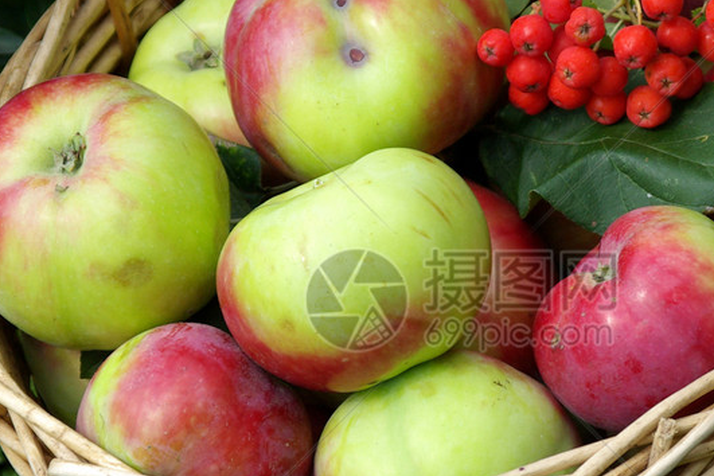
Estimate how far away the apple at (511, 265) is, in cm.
93.2
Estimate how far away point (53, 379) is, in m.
0.96
